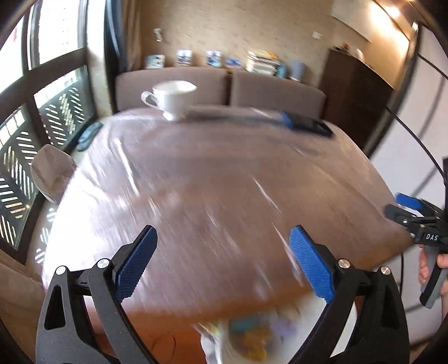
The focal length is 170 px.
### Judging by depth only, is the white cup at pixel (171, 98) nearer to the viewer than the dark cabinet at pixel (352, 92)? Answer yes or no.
Yes

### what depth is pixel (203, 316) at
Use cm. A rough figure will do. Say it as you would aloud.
Twelve centimetres

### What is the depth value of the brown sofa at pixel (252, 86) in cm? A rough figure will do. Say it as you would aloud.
One hundred twenty-three centimetres

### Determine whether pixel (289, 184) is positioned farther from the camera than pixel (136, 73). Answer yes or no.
No

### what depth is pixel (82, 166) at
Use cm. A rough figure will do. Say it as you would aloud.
Twenty-two centimetres

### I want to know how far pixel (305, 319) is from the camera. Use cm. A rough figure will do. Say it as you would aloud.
Twelve centimetres

